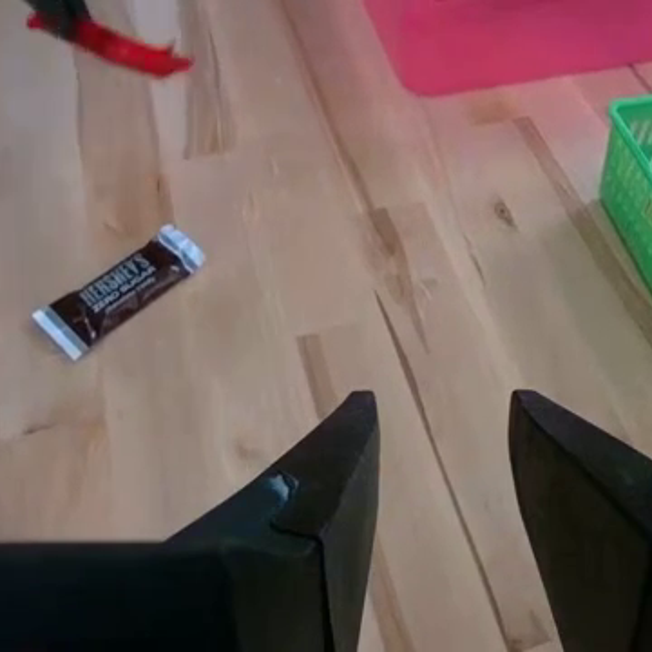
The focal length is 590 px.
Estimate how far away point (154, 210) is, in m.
0.31
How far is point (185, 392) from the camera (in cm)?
26.2
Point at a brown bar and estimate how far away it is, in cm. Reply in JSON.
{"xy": [93, 308], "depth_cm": 27.2}
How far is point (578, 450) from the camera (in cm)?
8.0
